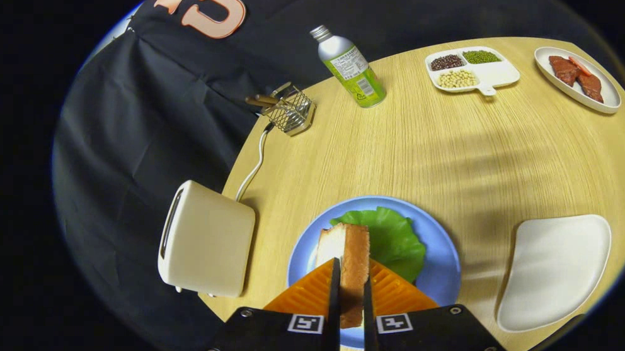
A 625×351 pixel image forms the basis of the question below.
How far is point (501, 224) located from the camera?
13.5 cm

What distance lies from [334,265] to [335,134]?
30.5cm

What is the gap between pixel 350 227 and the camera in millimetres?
137

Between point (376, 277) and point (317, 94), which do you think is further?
point (317, 94)

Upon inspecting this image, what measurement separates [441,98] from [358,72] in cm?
14.4

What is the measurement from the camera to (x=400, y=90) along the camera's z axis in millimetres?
332

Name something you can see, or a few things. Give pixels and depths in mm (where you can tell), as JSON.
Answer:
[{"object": "blue plate", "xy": [443, 264], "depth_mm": 144}, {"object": "wire rack", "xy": [290, 111]}, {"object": "green-labelled bottle", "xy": [349, 69], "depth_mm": 289}, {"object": "cream toaster", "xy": [207, 239], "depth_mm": 297}, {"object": "empty white tray", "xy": [554, 270]}, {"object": "white oval dish", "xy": [578, 79]}]

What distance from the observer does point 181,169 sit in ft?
2.616

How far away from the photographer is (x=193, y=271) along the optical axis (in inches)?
10.06

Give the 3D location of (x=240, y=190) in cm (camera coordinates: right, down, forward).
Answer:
(-18.5, 4.2, 50.6)

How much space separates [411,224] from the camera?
18.9 cm

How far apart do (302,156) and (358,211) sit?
215 mm

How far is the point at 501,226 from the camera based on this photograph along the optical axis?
0.134 metres

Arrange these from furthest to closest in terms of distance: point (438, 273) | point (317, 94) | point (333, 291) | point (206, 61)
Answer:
point (206, 61) > point (317, 94) > point (438, 273) > point (333, 291)

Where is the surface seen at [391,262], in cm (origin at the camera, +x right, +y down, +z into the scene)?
(7.3, 9.7, 17.2)

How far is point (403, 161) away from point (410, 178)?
3.2cm

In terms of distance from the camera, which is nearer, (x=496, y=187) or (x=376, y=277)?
(x=376, y=277)

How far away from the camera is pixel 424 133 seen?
9.96 inches
